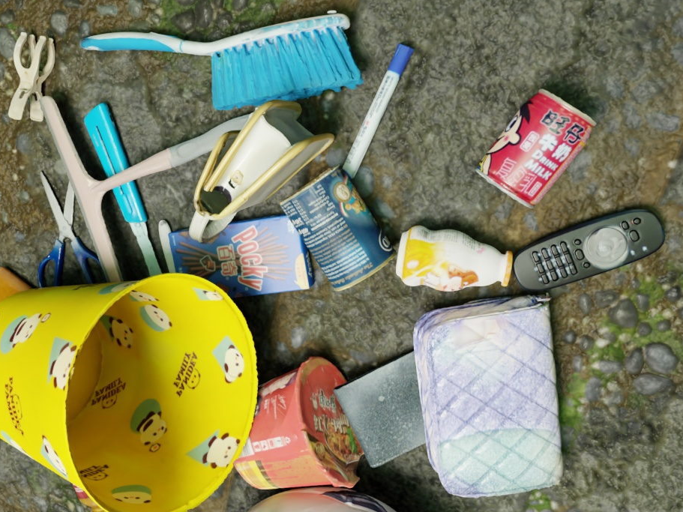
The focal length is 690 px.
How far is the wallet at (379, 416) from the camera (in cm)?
74.3
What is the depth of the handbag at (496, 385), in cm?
69.8
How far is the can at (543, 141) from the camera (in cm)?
64.3
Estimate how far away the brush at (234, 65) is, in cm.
73.1
